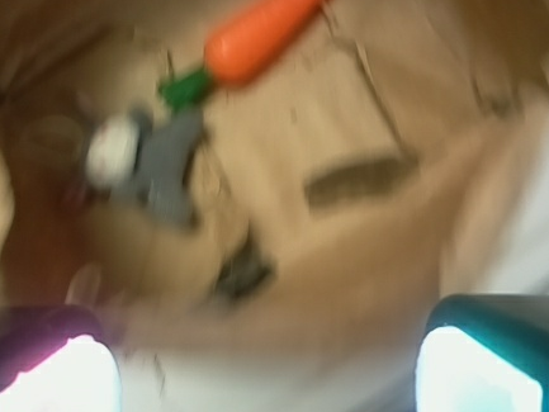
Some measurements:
Operator: From this vantage point, how far off is the carrot near (268, 27)? Roughly is fine. Don't use digits.
Robot: Nine inches.
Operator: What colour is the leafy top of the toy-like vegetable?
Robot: Green
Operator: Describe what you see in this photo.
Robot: A blurry view looks down at several objects scattered on a brown surface, including an orange carrot, a grey item with a white rounded part, a dark greyish-brown strip and a small dark object. Pale areas show along the bottom and right, and two brightly lit gripper tips are at the lower corners.
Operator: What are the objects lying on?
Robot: A brown, paper- or cardboard-like surface
